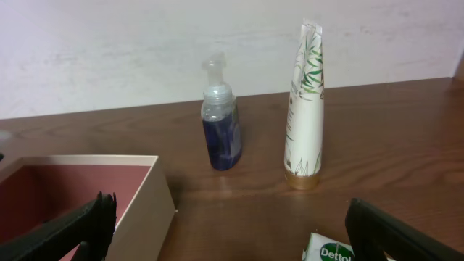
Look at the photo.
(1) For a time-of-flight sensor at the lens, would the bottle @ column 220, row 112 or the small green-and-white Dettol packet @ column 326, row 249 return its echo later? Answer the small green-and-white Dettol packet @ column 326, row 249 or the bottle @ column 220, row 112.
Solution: The bottle
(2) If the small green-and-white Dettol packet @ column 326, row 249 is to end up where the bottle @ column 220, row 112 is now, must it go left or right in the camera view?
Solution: Left
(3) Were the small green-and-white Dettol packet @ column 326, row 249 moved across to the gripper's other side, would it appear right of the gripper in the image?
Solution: No
